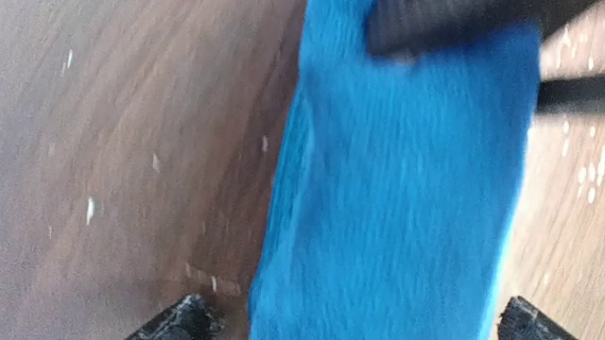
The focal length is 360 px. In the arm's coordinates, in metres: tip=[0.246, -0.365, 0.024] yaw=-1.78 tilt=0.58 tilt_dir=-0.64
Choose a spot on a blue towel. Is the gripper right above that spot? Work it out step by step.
Blue towel: at (399, 173)
Spot straight below the gripper: (352, 322)
Gap right in the picture ~ -0.002 m
Gap up in the picture ~ 0.044 m
Picture right, in the arm's axes = (cos(yaw), sin(yaw)) = (cos(-1.78), sin(-1.78)) = (-0.208, -0.978)
Picture up, in the arm's axes = (-sin(yaw), cos(yaw)) = (0.978, -0.208)
Move = gap right * picture right + gap up * picture up = -0.002 * (-0.208, -0.978) + 0.044 * (0.978, -0.208) = (0.043, -0.007) m
New position = tip + move = (0.246, -0.365) + (0.043, -0.007) = (0.289, -0.372) m
Distance to move = sqrt(0.043**2 + (-0.007)**2) = 0.044 m
Lined up (within 0.02 m)? 0.044 >= 0.02, so no
